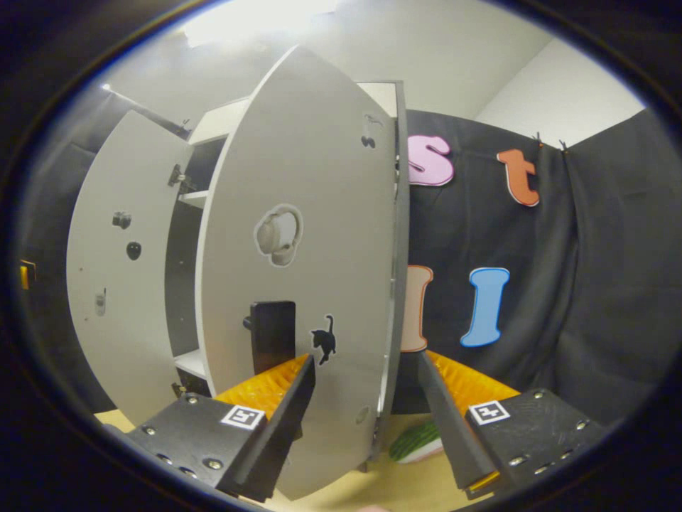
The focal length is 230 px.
Q1. distance camera the spot at pixel 422,227
Tell me briefly.
A1. 656 mm.

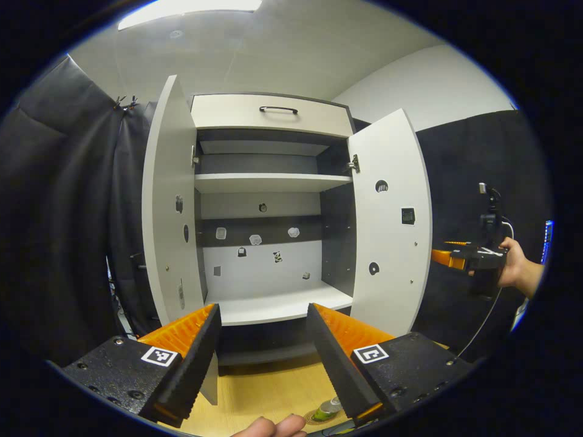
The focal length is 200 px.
Q2. distance camera the spot at pixel 194,170
Tell me briefly.
A2. 436 mm.

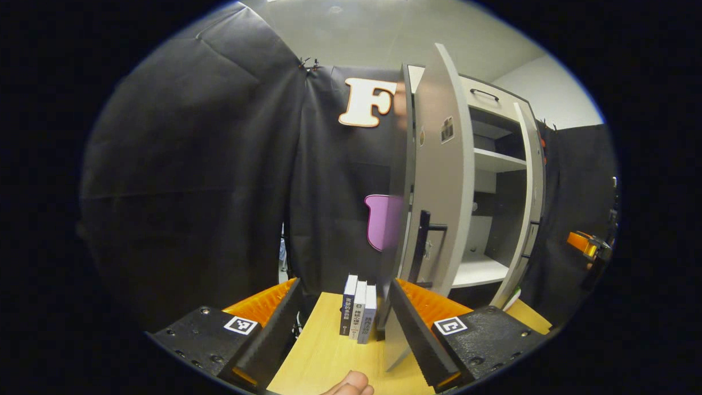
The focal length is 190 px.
Q3. distance camera the spot at pixel 355,79
Tell me briefly.
A3. 713 mm.

